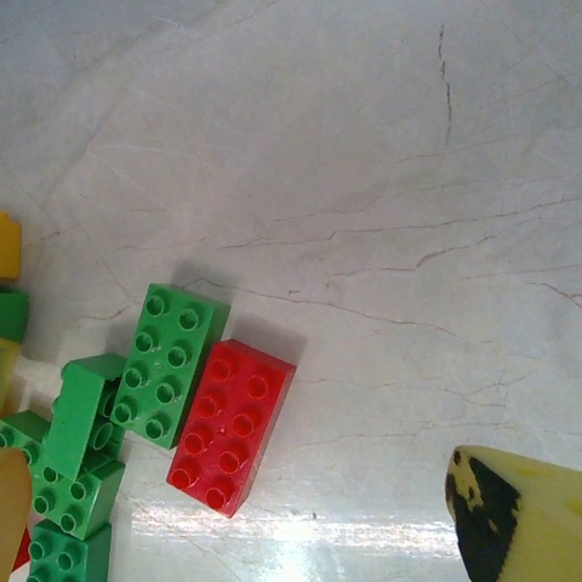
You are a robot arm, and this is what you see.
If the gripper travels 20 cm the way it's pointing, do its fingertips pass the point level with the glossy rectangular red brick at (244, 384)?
Yep.

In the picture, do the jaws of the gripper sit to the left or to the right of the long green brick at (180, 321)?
Right.

